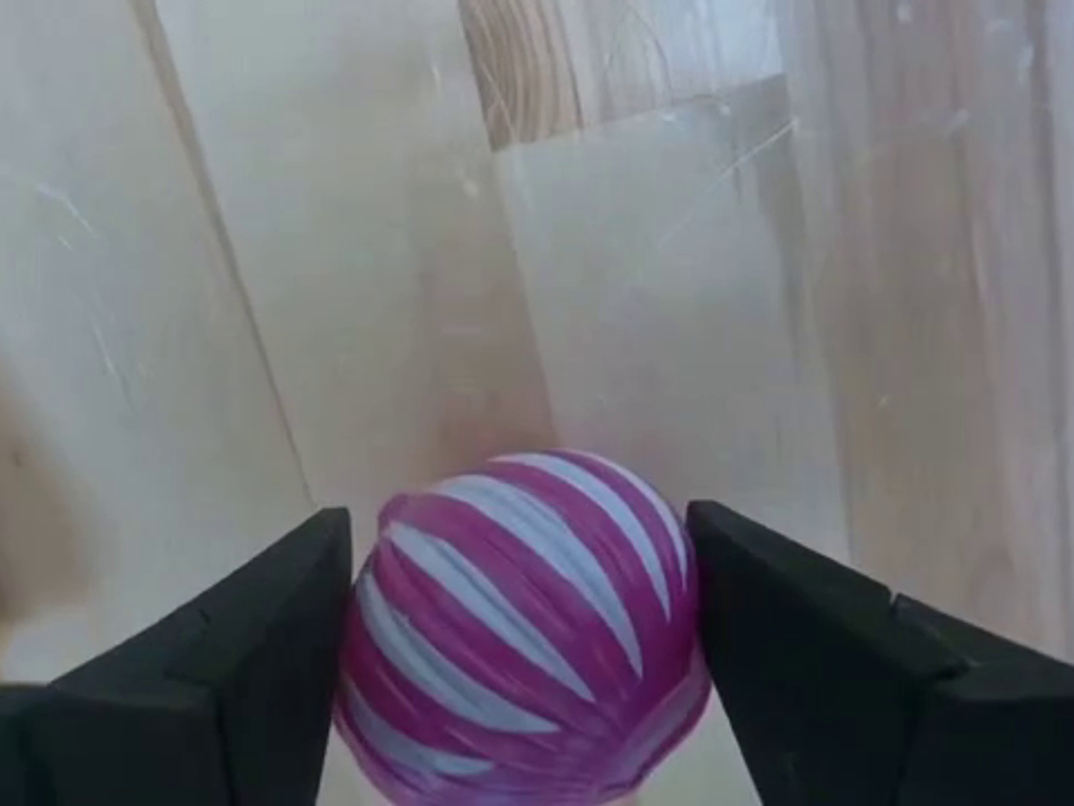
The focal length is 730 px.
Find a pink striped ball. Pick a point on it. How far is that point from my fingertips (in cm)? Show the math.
Where the fingertips would meet: pixel (520, 531), depth ≈ 10.9 cm
Pink striped ball: pixel (522, 695), depth ≈ 7.8 cm
Ahead = object depth - fingertip depth = 7.8 - 10.9 = -3.1 cm
Right of the fingertips ≈ -0.3 cm
Down from the fingertips ≈ 1.2 cm
Straight-line distance = sqrt(ahead^2 + right^2 + down^2) = sqrt((-3.1)^2 + (-0.3)^2 + 1.2^2) = 3.3 cm
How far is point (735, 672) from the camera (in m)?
0.088
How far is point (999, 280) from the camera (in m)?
0.110
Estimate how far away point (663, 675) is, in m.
0.083
